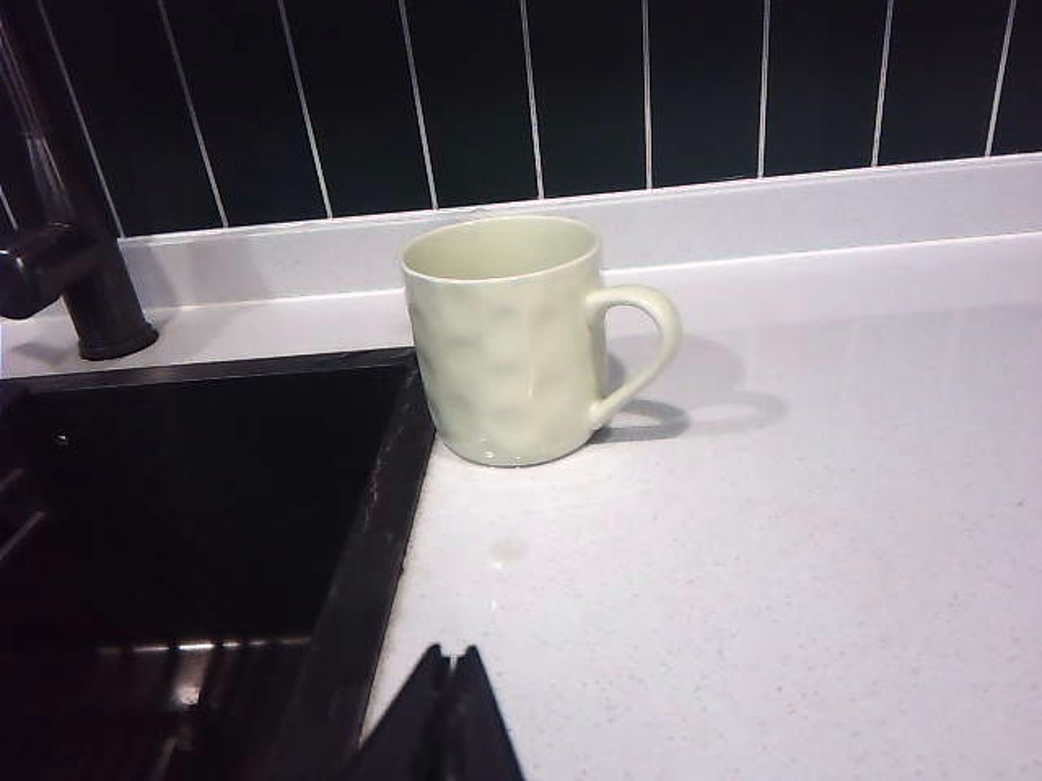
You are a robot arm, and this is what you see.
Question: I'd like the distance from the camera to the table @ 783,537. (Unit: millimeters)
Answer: It's about 275 mm away.

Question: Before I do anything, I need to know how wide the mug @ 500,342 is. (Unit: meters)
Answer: Just about 0.113 m.

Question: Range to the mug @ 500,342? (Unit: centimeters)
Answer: The mug @ 500,342 sits about 29.7 cm away.

